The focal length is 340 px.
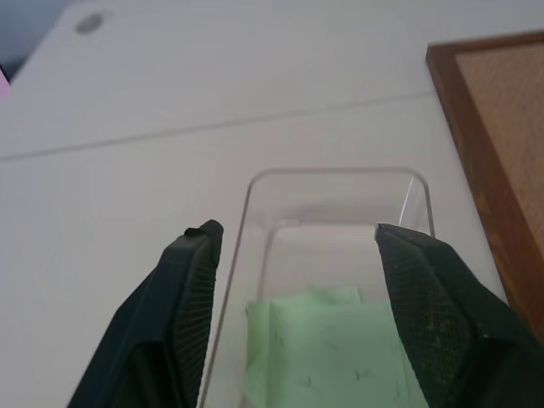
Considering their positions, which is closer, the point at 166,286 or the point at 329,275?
the point at 166,286

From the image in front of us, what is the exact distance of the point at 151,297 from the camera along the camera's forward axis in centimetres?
6.5

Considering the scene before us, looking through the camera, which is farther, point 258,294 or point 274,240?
point 274,240

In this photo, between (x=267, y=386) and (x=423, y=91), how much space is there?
273 millimetres

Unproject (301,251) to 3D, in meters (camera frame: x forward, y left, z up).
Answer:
(0.239, -0.020, -0.030)

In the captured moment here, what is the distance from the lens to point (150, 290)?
0.07m

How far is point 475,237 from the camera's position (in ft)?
0.69

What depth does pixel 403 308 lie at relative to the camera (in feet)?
0.28

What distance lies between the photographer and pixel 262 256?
0.775ft

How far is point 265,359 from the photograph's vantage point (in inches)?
7.57

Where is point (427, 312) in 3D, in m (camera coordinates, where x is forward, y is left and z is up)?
(0.071, -0.033, -0.022)

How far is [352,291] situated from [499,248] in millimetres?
89

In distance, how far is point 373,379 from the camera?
0.575 ft

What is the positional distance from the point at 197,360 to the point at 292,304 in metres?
0.14

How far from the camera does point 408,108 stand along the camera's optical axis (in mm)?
288

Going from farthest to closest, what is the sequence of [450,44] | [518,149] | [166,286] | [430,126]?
1. [450,44]
2. [430,126]
3. [518,149]
4. [166,286]

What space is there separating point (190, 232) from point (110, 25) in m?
0.57

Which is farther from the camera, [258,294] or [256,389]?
[258,294]

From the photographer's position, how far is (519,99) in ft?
0.84

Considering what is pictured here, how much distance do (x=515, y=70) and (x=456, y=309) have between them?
1.018ft

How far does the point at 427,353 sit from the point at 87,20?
0.68m

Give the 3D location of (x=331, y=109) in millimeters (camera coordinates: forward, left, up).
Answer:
(311, -54, 93)

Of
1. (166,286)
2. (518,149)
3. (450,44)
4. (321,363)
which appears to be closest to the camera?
(166,286)
